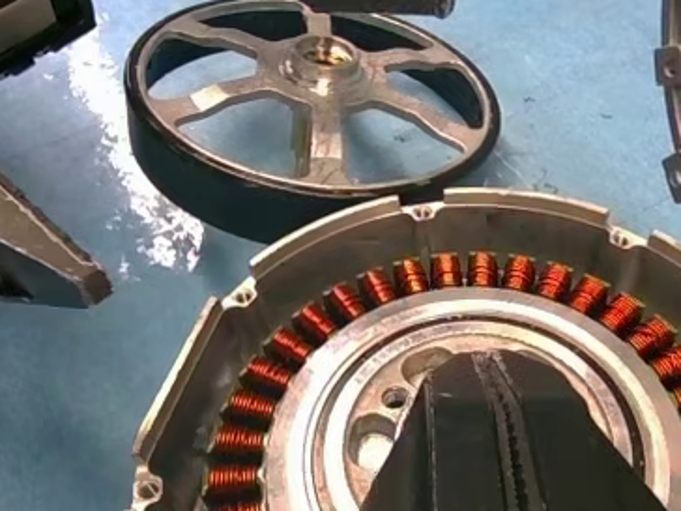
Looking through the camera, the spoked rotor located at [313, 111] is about 16.3 cm away.
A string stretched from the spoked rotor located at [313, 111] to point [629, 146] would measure 8.3 cm.
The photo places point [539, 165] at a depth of 18.6 cm.
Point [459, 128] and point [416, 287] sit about 5.5 cm from each other.
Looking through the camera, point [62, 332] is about 17.2 cm away.
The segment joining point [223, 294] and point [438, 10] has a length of 8.2 cm.
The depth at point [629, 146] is 18.6 cm.
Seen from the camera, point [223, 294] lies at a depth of 17.3 cm.
